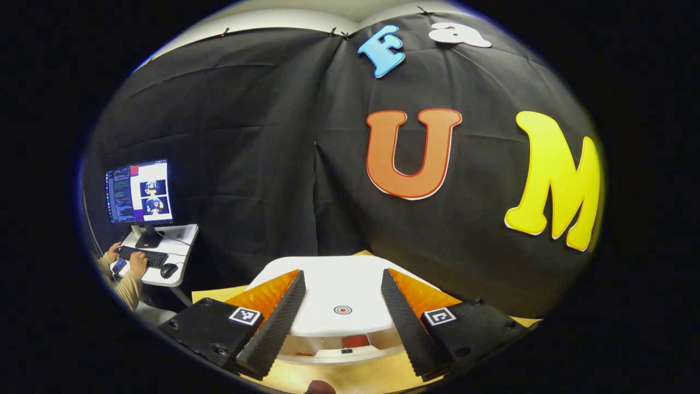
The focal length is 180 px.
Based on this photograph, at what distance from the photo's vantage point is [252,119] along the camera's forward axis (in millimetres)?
571

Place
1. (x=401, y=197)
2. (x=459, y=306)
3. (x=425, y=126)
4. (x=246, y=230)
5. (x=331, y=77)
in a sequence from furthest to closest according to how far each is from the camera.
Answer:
(x=246, y=230)
(x=331, y=77)
(x=401, y=197)
(x=425, y=126)
(x=459, y=306)

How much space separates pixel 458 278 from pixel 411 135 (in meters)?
0.472

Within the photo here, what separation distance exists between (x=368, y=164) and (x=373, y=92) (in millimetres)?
306

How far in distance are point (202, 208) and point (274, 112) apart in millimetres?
625

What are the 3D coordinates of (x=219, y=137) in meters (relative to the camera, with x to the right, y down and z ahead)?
(-0.556, -0.317, 0.549)

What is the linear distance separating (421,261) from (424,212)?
0.552 ft

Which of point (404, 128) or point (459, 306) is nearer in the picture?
point (459, 306)

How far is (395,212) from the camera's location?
0.502 meters

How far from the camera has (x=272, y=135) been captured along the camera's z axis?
625mm

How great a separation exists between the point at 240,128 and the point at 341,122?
0.428 meters

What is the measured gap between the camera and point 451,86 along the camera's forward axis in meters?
0.293

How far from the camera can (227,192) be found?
0.662 m

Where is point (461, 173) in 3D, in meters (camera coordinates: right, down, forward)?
(0.267, -0.079, 0.346)

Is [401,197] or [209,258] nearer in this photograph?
[401,197]

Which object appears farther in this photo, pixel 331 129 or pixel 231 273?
pixel 231 273

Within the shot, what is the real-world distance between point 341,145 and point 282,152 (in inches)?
10.05

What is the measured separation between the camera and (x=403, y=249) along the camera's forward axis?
496 millimetres

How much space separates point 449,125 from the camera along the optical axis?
0.336m

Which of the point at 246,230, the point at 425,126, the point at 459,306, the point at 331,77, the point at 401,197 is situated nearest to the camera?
the point at 459,306

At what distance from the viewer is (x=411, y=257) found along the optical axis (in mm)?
479

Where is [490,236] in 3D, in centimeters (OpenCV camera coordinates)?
(33.1, 9.0, 30.3)

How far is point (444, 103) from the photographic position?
326 millimetres
